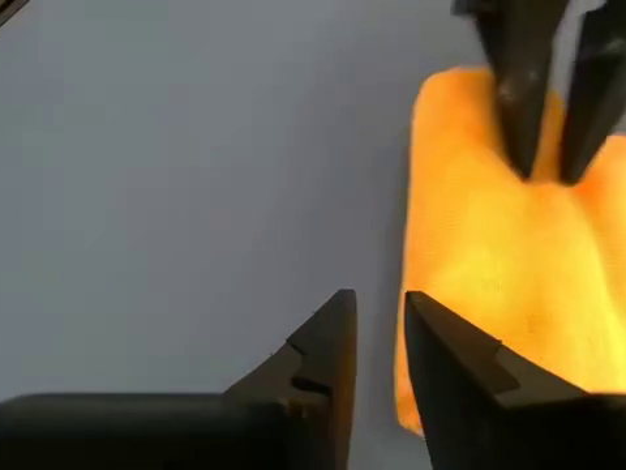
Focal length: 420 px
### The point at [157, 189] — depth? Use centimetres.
21.5 centimetres

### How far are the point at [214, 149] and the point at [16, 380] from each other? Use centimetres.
13.4 centimetres

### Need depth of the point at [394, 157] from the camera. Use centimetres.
22.5 centimetres

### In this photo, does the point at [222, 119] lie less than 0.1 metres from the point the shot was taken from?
No

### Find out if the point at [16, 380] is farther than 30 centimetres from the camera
No

